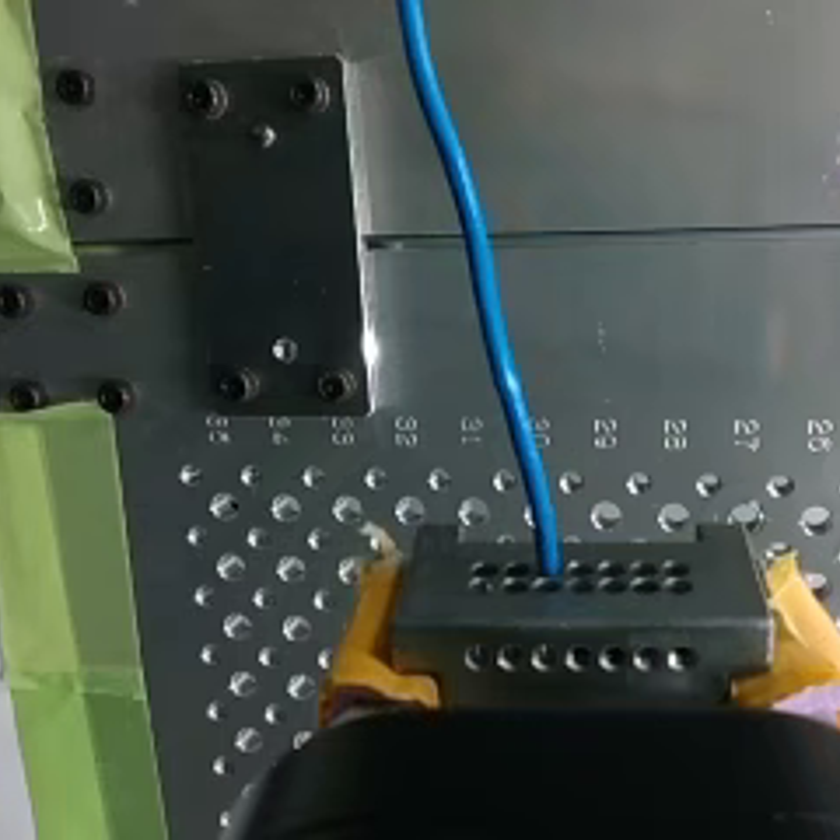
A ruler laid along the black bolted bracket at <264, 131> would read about 3.9 inches.
